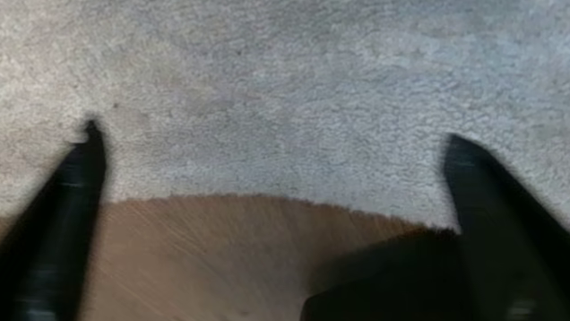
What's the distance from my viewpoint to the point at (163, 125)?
The camera is 38.3cm from the point at (163, 125).
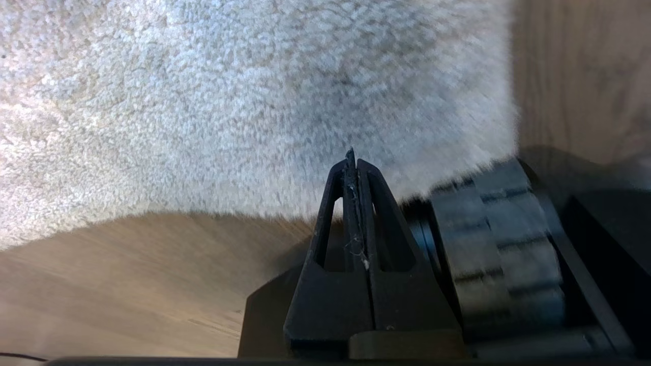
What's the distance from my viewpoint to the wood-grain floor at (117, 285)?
The camera is 43.7cm from the wood-grain floor at (117, 285).
